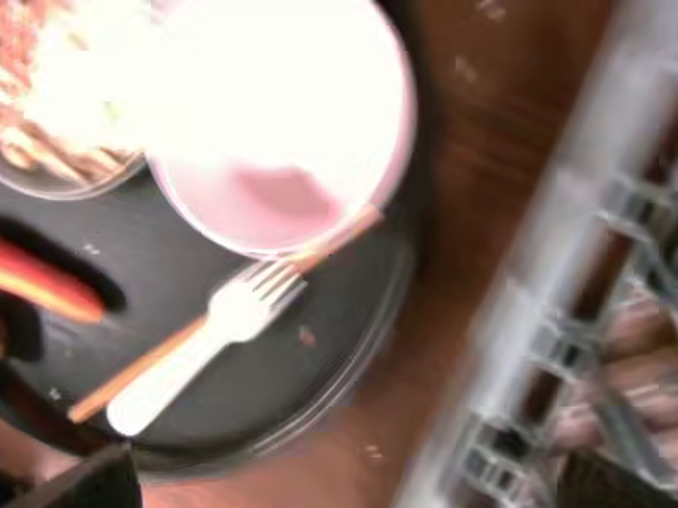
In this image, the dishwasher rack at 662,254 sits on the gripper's right.
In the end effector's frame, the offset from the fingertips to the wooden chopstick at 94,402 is 162 mm left, 130 mm down and 190 mm forward.
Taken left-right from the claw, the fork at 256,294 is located 49 mm left.
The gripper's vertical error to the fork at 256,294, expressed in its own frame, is 42 mm down.
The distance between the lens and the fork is 263 mm.
